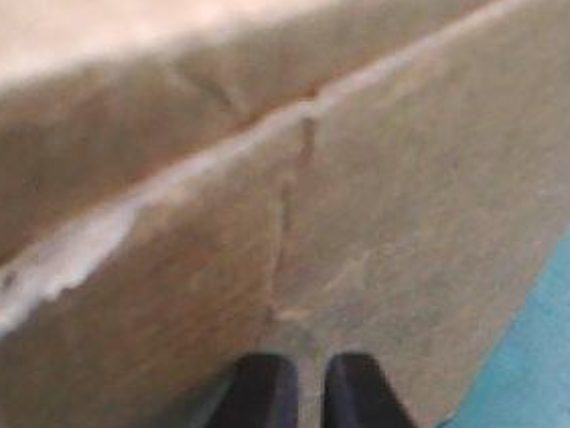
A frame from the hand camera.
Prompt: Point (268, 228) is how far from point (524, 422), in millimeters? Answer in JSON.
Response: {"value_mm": 170}

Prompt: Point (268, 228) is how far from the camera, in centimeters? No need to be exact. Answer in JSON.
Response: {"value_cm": 10}

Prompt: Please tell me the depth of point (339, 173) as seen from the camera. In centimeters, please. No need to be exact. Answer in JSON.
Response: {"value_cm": 11}

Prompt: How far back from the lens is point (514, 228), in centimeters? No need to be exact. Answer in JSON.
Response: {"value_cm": 16}

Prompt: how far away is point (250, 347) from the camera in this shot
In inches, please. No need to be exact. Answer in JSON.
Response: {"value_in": 5}

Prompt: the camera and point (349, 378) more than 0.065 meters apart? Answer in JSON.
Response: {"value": true}

